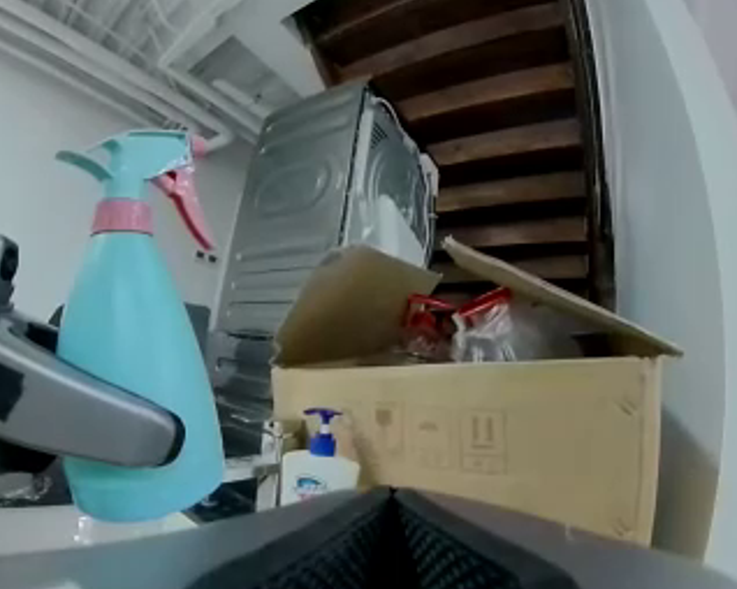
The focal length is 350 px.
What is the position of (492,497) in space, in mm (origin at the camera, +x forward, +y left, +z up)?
(317, -128, -212)

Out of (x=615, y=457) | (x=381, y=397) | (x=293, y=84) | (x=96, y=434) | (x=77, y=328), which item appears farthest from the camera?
(x=293, y=84)

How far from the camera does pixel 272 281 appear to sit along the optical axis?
1.00 metres

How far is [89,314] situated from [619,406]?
0.38 metres

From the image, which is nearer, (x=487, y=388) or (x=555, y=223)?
(x=487, y=388)

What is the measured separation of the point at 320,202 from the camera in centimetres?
97.1

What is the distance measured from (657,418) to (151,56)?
9.455ft

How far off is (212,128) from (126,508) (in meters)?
2.61

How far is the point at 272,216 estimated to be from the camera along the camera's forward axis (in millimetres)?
1069

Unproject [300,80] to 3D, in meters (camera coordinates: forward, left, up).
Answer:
(1.808, 0.393, 1.201)

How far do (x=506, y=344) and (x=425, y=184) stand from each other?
880mm

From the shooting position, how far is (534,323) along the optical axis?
1.886 feet

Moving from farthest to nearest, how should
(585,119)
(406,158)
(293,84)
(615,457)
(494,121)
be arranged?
(293,84), (494,121), (585,119), (406,158), (615,457)

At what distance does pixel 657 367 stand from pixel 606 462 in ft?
0.33

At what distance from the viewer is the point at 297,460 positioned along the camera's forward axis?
380 mm

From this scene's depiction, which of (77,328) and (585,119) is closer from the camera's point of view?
(77,328)

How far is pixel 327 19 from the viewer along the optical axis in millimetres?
1567

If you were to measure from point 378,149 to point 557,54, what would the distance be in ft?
3.52

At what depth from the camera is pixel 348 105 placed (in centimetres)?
101.7

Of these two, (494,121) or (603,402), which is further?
(494,121)

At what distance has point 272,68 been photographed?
174.7cm

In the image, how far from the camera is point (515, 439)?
31.1cm

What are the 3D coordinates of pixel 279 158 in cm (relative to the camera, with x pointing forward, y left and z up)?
(112.7, 29.9, 45.2)
